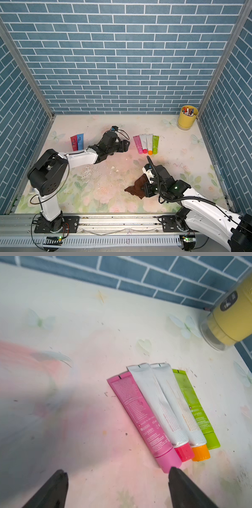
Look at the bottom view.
How far apart are the jaw tips and the green tube at <193, 406>? [inches]
Answer: Roughly 8.0 inches.
How far left or right of the fingertips is the white orange-capped tube at <177, 406>? [inches]
Answer: For the white orange-capped tube at <177, 406>: 3.8 inches right.
To reach the ribbed yellow cup at <243, 312>, how far do I go left or right, up or down, forward or back? [inches]
Answer: Go 11.4 inches right, 3.4 inches up and 11.9 inches forward.
What's the left-right separation from the fingertips to the pink tube at <139, 413>? [inches]
Answer: From here, 1.1 inches right.
Would the gripper still be short of the pink tube at <139, 413> after advancing 2 inches in the direction it points? Reply YES or NO.
Answer: YES
